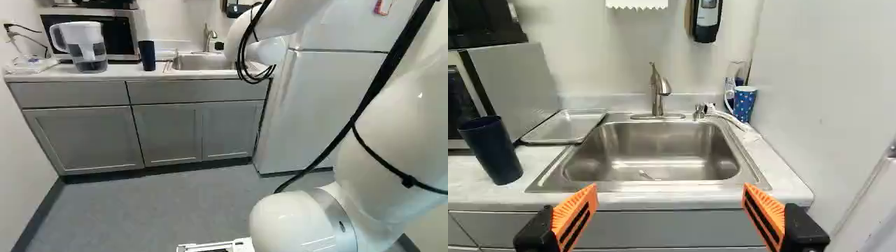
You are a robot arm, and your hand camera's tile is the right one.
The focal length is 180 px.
* **camera-nearest of the dotted blue cup located at [744, 103] and the sink located at [654, 151]:** The dotted blue cup
* **the dark blue cup located at [491, 151] longest dimension:** 7 inches
* **the dark blue cup located at [491, 151] observed depth:** 16 inches
